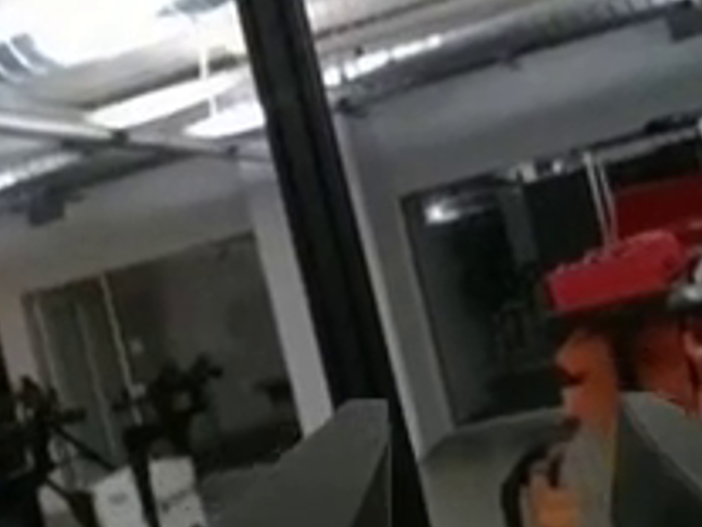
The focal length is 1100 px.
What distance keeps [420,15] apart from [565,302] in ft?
8.952

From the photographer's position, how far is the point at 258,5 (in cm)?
69.3

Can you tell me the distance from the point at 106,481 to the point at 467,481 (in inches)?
67.74

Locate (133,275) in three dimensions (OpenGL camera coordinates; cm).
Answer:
(-106.0, -5.6, -538.9)

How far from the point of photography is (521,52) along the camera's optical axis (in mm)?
5359

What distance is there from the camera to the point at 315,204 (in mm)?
686

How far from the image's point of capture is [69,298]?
536.2 cm

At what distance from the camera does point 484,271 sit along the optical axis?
536.9cm

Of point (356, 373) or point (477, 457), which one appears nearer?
point (356, 373)

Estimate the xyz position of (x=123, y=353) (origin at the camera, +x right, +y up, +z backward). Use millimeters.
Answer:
(-1090, -428, -5295)

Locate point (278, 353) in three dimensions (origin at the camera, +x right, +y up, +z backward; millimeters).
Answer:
(-342, -425, -5235)

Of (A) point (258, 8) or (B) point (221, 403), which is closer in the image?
(A) point (258, 8)

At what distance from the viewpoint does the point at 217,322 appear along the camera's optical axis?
5.302 m

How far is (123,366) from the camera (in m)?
5.273

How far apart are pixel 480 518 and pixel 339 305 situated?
186.86 inches

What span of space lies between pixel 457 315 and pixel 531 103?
3.643ft

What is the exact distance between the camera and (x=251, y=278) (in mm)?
5305

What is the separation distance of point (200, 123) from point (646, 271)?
3186 mm

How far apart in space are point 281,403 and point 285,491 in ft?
16.941

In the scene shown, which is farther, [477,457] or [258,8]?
[477,457]

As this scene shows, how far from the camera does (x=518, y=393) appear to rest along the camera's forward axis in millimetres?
5312
